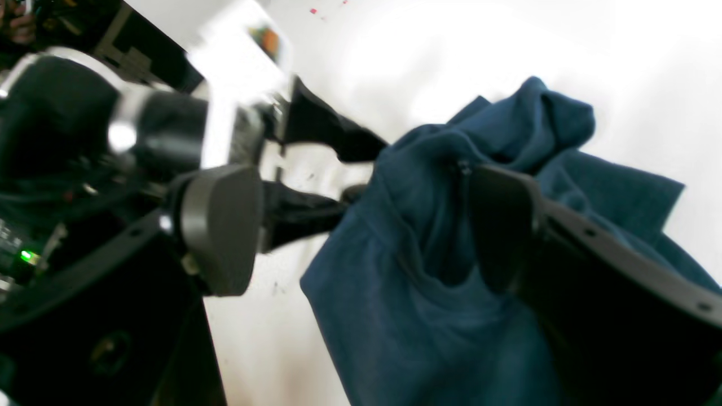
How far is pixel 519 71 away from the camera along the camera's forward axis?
28.5cm
